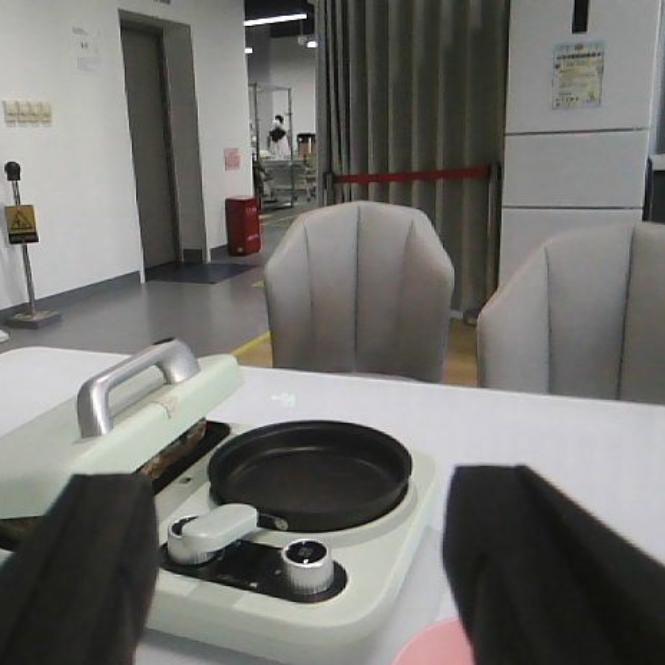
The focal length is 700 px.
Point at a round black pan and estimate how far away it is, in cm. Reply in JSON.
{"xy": [314, 476], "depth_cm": 58.8}
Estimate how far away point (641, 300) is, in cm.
126.7
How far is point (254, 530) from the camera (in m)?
0.503
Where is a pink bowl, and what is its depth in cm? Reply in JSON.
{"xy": [436, 658], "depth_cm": 38.9}
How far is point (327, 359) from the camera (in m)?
1.913
